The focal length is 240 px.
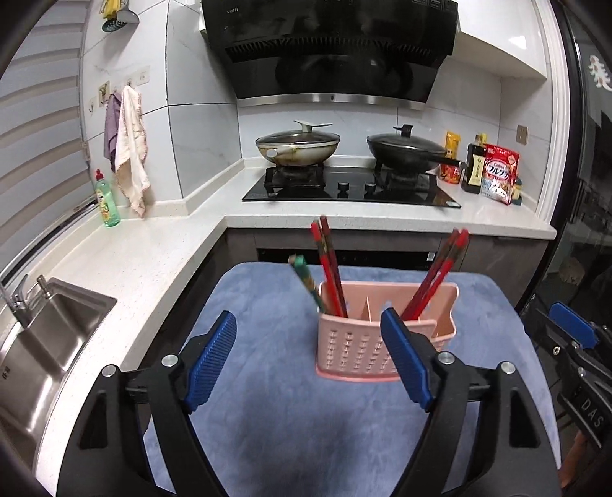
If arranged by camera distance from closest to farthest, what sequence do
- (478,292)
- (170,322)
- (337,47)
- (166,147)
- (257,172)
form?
(170,322)
(478,292)
(166,147)
(337,47)
(257,172)

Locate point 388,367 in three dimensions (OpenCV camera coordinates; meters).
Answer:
(0.114, 0.165, 0.283)

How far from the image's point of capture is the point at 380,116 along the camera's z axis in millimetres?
963

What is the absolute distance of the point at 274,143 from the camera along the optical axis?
731 mm

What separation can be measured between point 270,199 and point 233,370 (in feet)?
1.790

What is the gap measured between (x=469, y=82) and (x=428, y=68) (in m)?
0.390

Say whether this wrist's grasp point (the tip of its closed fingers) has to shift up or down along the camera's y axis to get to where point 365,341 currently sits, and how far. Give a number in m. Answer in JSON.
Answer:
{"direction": "down", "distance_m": 0.072}

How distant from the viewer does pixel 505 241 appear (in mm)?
630

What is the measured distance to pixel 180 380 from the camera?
0.063 m

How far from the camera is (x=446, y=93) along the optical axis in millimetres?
838

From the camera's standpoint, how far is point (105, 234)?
610 millimetres

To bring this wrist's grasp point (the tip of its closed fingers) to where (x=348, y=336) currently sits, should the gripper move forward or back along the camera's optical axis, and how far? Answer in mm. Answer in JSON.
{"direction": "forward", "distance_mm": 120}

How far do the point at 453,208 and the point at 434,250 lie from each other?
0.169 meters

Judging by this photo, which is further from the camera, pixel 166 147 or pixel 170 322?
pixel 166 147

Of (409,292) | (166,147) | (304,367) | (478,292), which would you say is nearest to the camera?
(409,292)

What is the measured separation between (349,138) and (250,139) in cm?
49.3

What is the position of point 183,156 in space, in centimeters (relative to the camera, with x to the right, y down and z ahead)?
(-38.5, -28.9, 62.5)

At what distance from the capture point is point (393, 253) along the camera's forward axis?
706 mm

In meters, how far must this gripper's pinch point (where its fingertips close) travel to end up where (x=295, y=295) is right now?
0.340

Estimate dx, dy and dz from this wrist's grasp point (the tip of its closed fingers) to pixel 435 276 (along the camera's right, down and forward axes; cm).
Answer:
(16.3, 0.0, 13.5)

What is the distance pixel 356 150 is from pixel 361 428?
1.118 meters

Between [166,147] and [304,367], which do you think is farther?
[166,147]

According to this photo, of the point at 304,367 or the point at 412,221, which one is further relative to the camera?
the point at 412,221

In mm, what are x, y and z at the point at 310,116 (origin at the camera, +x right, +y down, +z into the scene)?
(18, -631, 997)

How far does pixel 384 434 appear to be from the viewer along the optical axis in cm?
22.8

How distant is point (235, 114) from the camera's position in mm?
976

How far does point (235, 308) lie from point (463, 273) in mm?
545
